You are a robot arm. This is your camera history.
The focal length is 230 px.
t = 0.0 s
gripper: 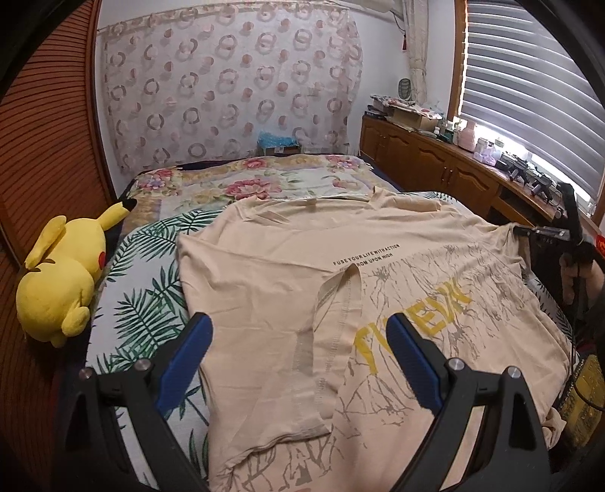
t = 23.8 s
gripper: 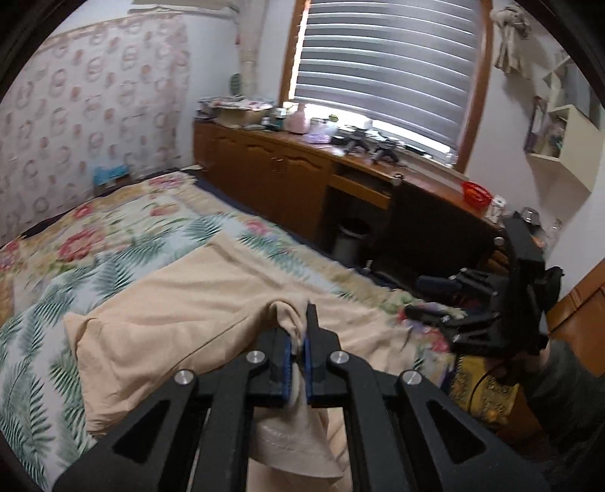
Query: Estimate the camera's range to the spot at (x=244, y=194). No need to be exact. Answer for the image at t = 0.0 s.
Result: ~39 inches
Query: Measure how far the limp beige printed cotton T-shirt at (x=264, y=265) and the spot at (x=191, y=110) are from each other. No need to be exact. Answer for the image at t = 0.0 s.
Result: ~75 inches
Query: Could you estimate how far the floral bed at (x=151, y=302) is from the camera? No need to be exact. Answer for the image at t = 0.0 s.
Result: ~8 inches
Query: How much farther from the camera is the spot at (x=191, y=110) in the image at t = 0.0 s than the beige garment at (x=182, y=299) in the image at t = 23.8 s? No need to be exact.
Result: 47 inches
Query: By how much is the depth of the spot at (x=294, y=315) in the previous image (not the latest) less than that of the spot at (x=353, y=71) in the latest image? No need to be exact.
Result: 42 inches
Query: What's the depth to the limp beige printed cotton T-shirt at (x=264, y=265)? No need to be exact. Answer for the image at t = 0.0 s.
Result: ~10 inches
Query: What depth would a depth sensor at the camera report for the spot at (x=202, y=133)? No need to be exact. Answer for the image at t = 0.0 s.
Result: ~65 inches
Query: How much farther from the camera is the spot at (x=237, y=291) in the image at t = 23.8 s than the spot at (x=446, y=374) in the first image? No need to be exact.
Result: 10 inches
